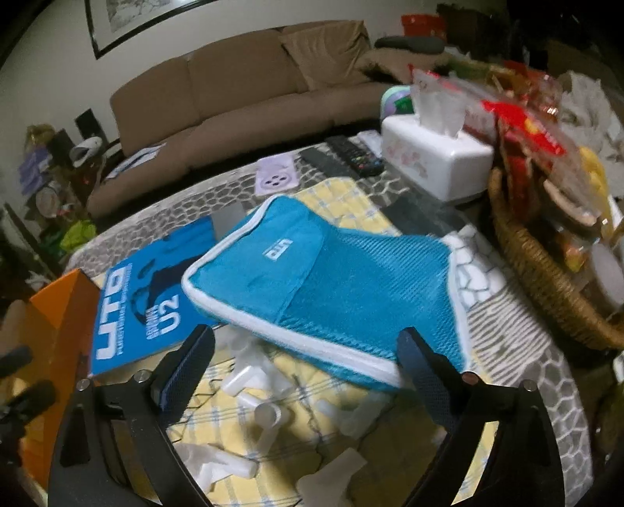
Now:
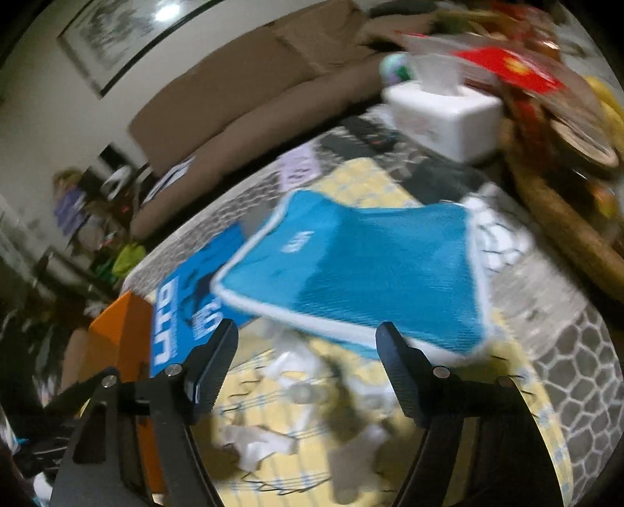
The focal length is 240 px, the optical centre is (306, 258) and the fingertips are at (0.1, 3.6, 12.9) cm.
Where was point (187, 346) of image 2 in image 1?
[136, 344]
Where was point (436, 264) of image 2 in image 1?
[417, 294]
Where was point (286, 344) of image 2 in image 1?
[251, 358]
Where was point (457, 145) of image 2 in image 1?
[444, 184]
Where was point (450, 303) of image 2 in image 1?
[432, 332]
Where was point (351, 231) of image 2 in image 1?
[333, 248]
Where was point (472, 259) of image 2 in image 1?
[452, 293]
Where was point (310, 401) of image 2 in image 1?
[276, 422]
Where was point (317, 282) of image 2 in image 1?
[300, 295]
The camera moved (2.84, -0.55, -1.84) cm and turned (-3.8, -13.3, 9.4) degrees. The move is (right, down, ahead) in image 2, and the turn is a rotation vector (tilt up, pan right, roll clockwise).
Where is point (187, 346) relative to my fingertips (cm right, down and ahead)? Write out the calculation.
Match in image 1: (136, 344)
Lens distortion: too large to triangulate
Estimated depth ≈ 22.1 cm
Right of the camera ≈ -12.7 cm
Down from the camera ≈ 9.4 cm
Offset = (right, down, depth) − fingertips = (-12.7, 9.4, 22.1) − (0.1, 3.6, 12.9) = (-12.8, 5.8, 9.2) cm
Between the fingers? no
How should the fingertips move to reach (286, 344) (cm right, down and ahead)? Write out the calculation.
Match in image 1: (251, 358)
Lens distortion: small
Corrected for the turn = (251, 358) rotated by (3.8, 13.3, -9.4) degrees = (323, 341)
Shift in x = 323 − 286 = 37 px
Pixels from centre = 323 − 306 = 17 px
Depth = (focal length × move right − pixels from centre × move ahead) / shift = (240 × 2.84 − 17 × (-1.84)) / 37 = (681.6 − (-31.28)) / 37 = 712.88 / 37 = 19.3 cm
Right of the camera ≈ -1.6 cm
Down from the camera ≈ 7.3 cm
Offset = (right, down, depth) − fingertips = (-1.6, 7.3, 19.3) − (0.1, 3.6, 12.9) = (-1.7, 3.7, 6.4) cm
Between the fingers? no
